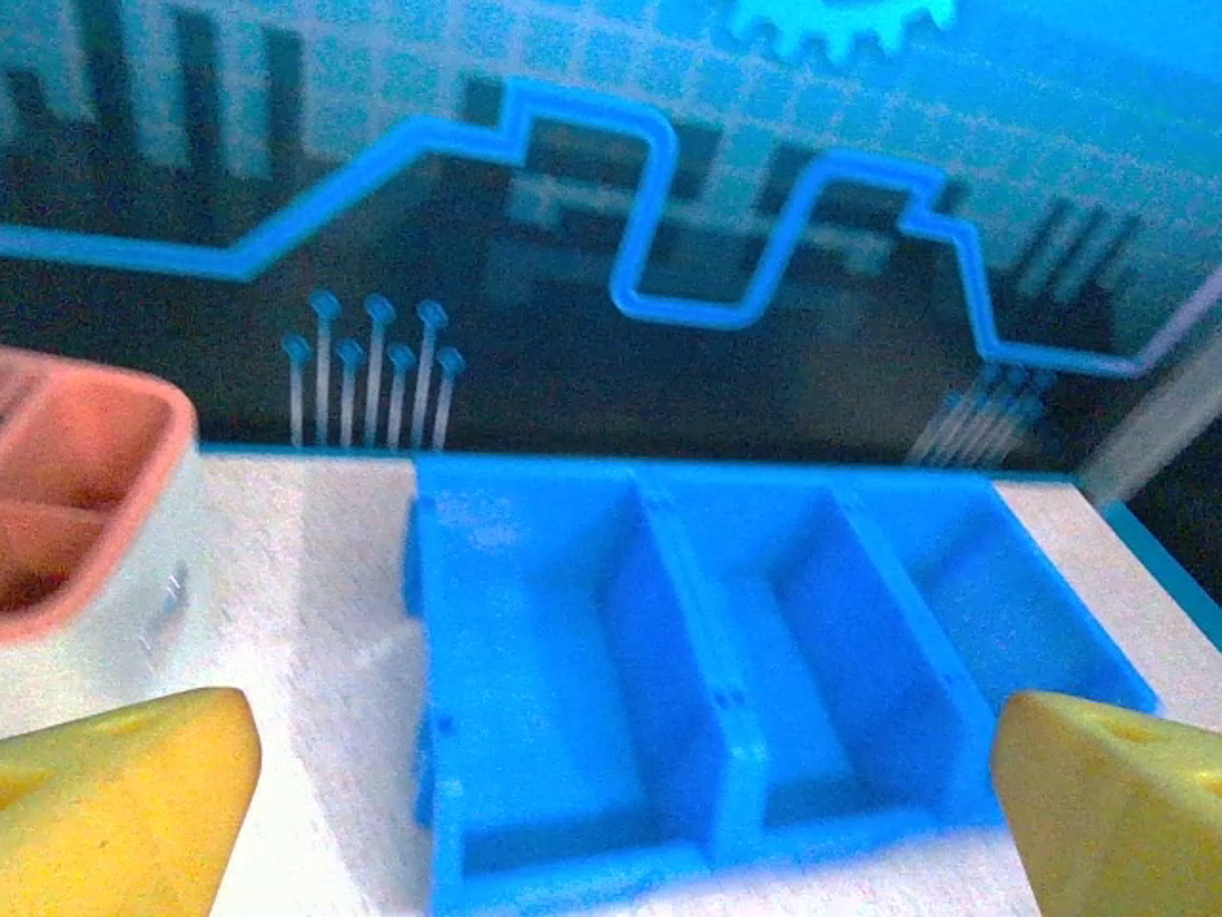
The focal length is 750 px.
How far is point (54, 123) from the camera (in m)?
0.407
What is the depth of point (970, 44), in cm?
49.5
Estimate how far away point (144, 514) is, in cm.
27.0
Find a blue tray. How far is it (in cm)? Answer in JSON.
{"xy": [701, 667], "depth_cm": 39.7}
